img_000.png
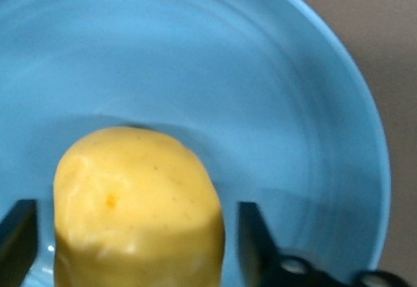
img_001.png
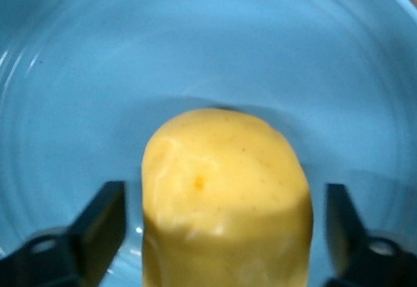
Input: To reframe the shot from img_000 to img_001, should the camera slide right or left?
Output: left
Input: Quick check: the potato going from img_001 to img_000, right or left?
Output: left
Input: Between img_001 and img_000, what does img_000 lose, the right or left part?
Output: left
